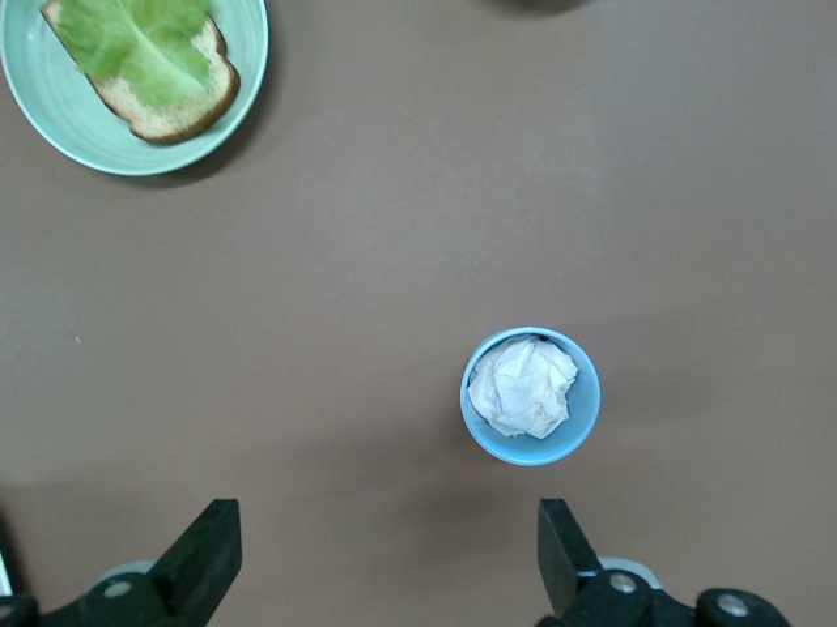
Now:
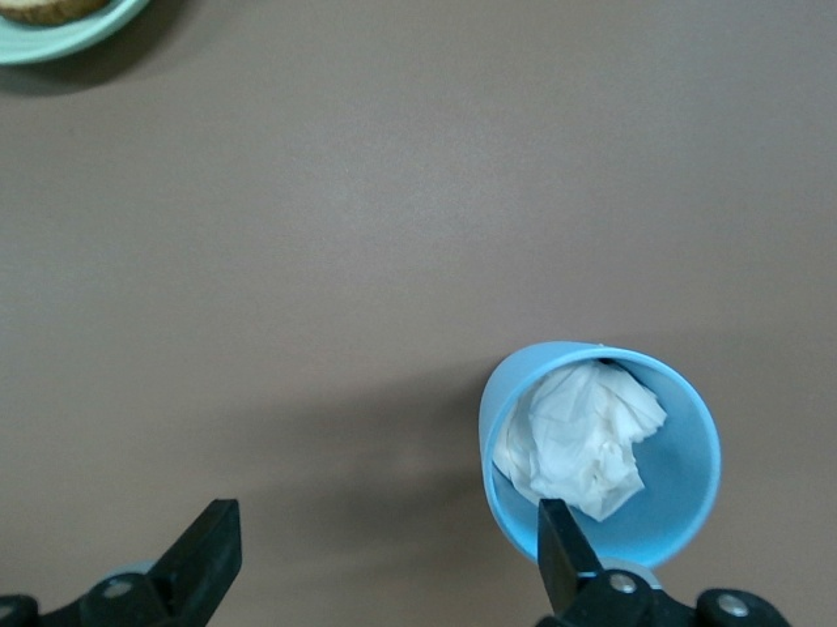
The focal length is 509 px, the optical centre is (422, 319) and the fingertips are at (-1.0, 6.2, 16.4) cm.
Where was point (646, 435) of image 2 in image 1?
[570, 384]
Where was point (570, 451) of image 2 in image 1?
[521, 396]
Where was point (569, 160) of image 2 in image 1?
[521, 205]
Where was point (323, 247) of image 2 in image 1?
[357, 276]
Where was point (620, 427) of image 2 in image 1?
[553, 381]
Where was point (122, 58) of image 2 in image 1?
[219, 159]
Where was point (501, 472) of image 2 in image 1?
[481, 415]
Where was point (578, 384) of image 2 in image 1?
[523, 353]
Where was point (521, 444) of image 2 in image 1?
[491, 395]
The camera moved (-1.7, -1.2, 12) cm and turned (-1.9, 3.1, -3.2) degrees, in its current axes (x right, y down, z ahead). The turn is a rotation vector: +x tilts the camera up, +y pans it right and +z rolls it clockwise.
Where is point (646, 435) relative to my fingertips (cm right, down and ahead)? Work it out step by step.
In image 1: (570, 384)
Lens distortion: small
Without the rotation = (570, 384) rotated by (1.9, -3.1, 3.2) degrees = (537, 373)
Shift in x = 537 - 646 = -109 px
Pixels from centre = 537 - 422 = 115 px
Depth = (focal length × move right - pixels from centre × move ahead) / shift = (509 × (-1.7) - 115 × 12) / (-109) = (-865.3 - 1380) / (-109) = -2245.3 / (-109) = 20.6 cm
Right of the camera ≈ 9.2 cm
Down from the camera ≈ 4.8 cm
Offset = (right, down, depth) - fingertips = (9.2, 4.8, 20.6) - (-1.0, 6.2, 16.4) = (10.2, -1.4, 4.2) cm
Between the fingers? no
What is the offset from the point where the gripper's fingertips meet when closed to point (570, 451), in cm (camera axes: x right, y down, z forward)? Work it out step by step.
In image 1: (521, 396)
Lens distortion: small
Without the rotation = (521, 396) rotated by (1.9, -3.1, 3.2) degrees = (488, 383)
Shift in x = 488 - 570 = -82 px
Pixels from centre = 488 - 422 = 66 px
Depth = (focal length × move right - pixels from centre × move ahead) / shift = (509 × (-1.7) - 66 × 12) / (-82) = (-865.3 - 792) / (-82) = -1657.3 / (-82) = 20.2 cm
Right of the camera = (x - centre x) × depth / focal length = (570 - 422) × 20.2 / 509 = 5.9 cm
Down from the camera = (y - centre y) × depth / focal length = (451 - 319) × 20.2 / 509 = 5.2 cm
Offset = (right, down, depth) - fingertips = (5.9, 5.2, 20.2) - (-1.0, 6.2, 16.4) = (6.9, -1.0, 3.8) cm
Between the fingers? no
